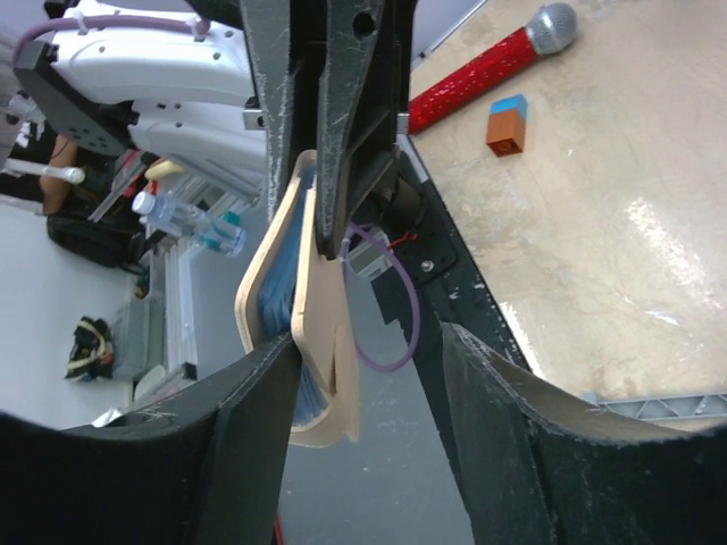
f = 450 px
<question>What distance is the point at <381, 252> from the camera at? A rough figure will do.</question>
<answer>It's about 57 cm away.</answer>
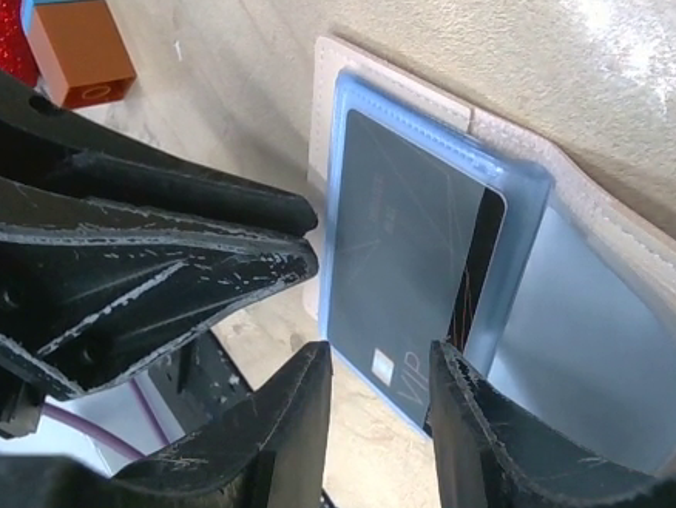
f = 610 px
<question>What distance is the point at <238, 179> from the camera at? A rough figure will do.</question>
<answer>It's about 18 cm away.</answer>
